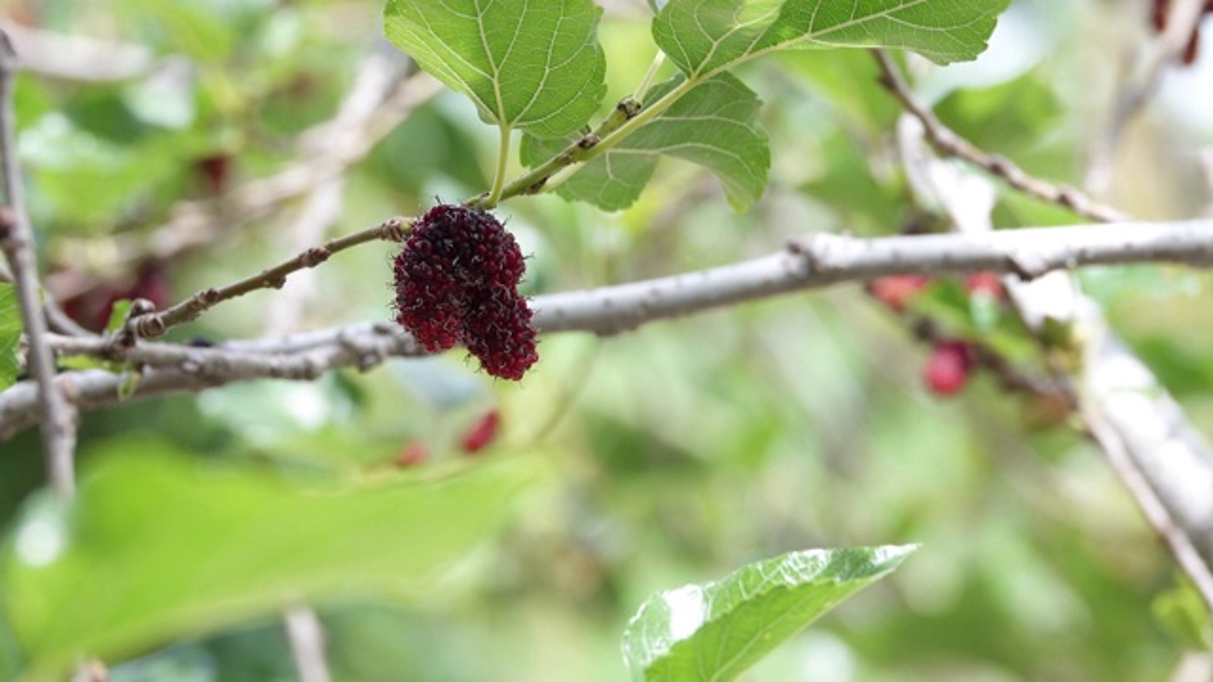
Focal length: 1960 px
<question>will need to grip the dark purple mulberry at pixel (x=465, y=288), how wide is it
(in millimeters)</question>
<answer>18 millimeters</answer>
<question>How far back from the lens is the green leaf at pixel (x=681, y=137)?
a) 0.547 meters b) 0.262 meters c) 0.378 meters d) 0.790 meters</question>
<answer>b</answer>
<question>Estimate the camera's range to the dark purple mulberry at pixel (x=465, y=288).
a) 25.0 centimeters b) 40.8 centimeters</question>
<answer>a</answer>
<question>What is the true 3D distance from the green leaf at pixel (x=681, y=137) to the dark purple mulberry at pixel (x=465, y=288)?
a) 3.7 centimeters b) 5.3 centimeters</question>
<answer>a</answer>
